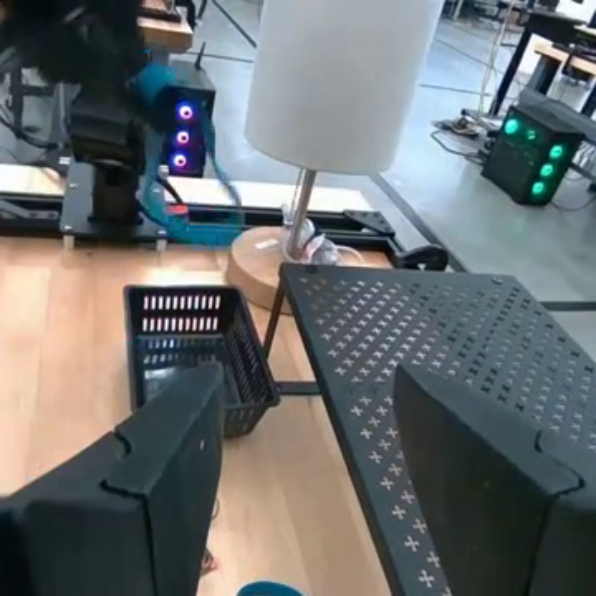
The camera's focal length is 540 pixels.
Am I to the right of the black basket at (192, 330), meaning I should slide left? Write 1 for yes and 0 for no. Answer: 1
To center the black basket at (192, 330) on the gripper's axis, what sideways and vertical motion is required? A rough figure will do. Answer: left: 3 in / down: 6 in
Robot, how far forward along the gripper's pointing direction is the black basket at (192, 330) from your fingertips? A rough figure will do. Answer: 15 in
